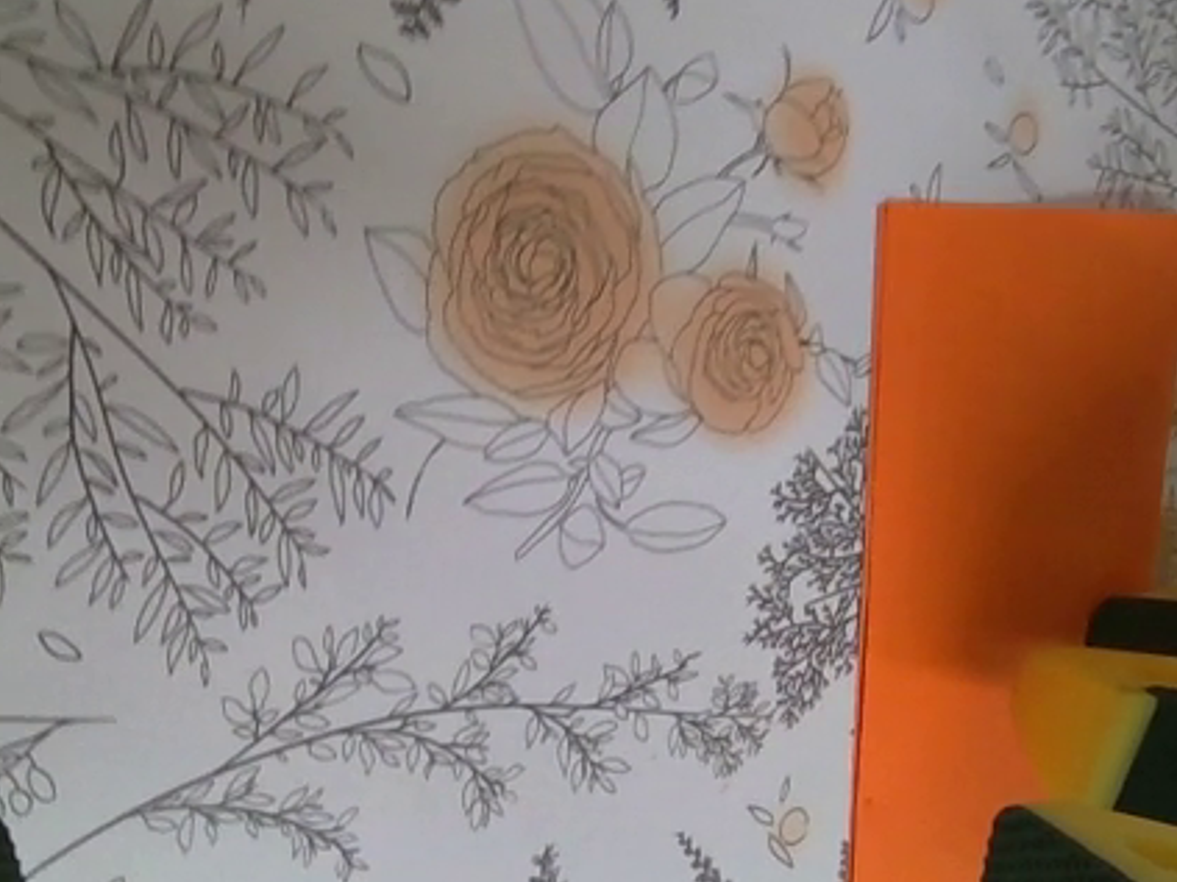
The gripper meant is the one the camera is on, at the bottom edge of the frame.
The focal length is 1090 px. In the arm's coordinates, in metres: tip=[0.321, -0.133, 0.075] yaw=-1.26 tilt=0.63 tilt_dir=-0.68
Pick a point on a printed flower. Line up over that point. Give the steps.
Printed flower: pixel (546, 249)
Where the gripper would land: (261, 671)
Error right in the image ≈ 0.045 m
Error up in the image ≈ 0.057 m
Image right, in the arm's axes = (cos(yaw), sin(yaw)) = (cos(-1.26), sin(-1.26)) = (0.306, -0.952)
Image up, in the arm's axes = (-sin(yaw), cos(yaw)) = (0.952, 0.306)
Move = error right × image right + error up × image up = 0.045 × (0.306, -0.952) + 0.057 × (0.952, 0.306) = (0.068, -0.025) m
Goal = tip + move = (0.321, -0.133) + (0.068, -0.025) = (0.389, -0.158) m
Distance to move = √(0.068² + (-0.025)²) = 0.072 m
Lined up before the move (within 0.02 m)? 0.072 ≥ 0.02, so no
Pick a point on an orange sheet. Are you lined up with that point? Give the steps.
Orange sheet: pixel (1022, 321)
Where the gripper would land: (261, 671)
Error right in the image ≈ 0.159 m
Error up in the image ≈ 0.046 m
Image right, in the arm's axes = (cos(yaw), sin(yaw)) = (cos(-1.26), sin(-1.26)) = (0.306, -0.952)
Image up, in the arm's axes = (-sin(yaw), cos(yaw)) = (0.952, 0.306)
Move = error right × image right + error up × image up = 0.159 × (0.306, -0.952) + 0.046 × (0.952, 0.306) = (0.092, -0.137) m
Goal = tip + move = (0.321, -0.133) + (0.092, -0.137) = (0.413, -0.270) m
Distance to move = √(0.092² + (-0.137)²) = 0.165 m
Lined up (within 0.02 m)? 0.165 ≥ 0.02, so no
